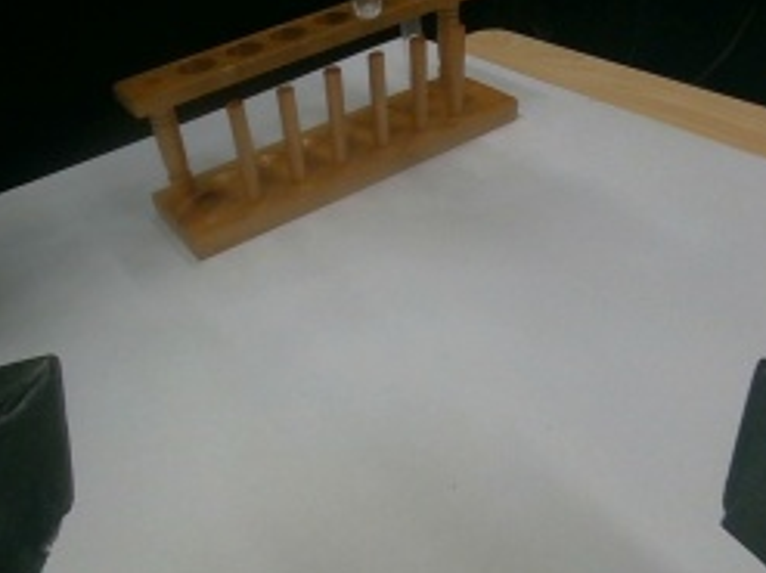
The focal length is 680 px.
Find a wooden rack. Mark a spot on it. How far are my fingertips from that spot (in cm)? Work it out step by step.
Where the fingertips would meet: at (381, 382), depth ≈ 11.2 cm
Wooden rack: at (221, 205), depth ≈ 39.8 cm
Forward = object depth - fingertip depth = 39.8 - 11.2 = 28.6 cm
Right of the fingertips ≈ -7.1 cm
Down from the fingertips ≈ -8.7 cm
Total distance = √(forward² + right² + down²) = √(28.6² + (-7.1)² + (-8.7)²) = 30.7 cm
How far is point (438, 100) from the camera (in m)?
0.45
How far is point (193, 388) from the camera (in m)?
0.31
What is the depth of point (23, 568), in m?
0.08
